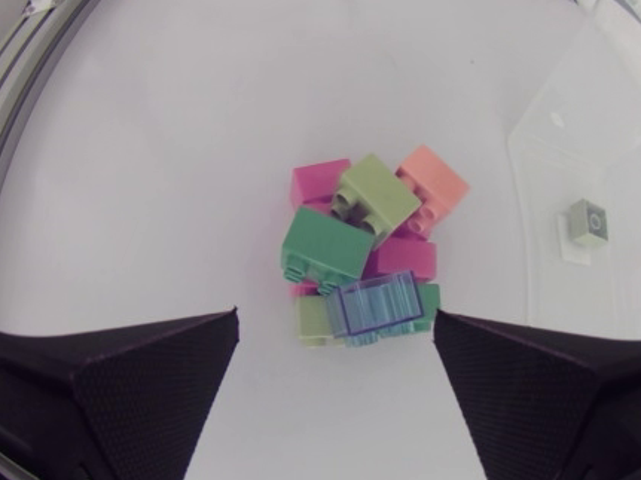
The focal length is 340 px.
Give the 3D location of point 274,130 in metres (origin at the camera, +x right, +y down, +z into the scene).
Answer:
(-0.031, -0.073, 0.215)

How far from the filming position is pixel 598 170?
26.0 centimetres

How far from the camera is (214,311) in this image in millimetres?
173

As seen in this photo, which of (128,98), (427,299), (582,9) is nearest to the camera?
(427,299)

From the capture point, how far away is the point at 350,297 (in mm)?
126

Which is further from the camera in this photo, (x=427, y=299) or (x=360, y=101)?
(x=360, y=101)

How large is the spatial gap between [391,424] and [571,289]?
0.570 feet

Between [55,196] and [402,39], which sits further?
[402,39]

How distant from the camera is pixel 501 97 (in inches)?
10.42

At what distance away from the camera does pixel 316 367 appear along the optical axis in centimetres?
17.1

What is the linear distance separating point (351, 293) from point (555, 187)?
0.751 ft

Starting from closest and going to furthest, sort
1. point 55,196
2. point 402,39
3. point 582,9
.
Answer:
point 55,196 → point 402,39 → point 582,9

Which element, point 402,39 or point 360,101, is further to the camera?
point 402,39

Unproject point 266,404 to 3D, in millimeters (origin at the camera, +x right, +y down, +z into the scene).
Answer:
(-29, 86, 161)

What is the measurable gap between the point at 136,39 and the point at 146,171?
0.500 feet

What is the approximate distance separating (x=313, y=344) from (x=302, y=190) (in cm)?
7.6

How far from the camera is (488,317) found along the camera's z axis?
19.2cm

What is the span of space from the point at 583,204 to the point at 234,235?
25.8 cm

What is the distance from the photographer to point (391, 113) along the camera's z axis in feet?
0.768

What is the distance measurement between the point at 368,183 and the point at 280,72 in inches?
5.90

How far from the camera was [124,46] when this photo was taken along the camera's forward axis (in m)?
0.228

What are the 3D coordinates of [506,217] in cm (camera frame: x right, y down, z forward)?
(13.4, -1.6, 21.9)

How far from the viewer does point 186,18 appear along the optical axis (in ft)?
0.810
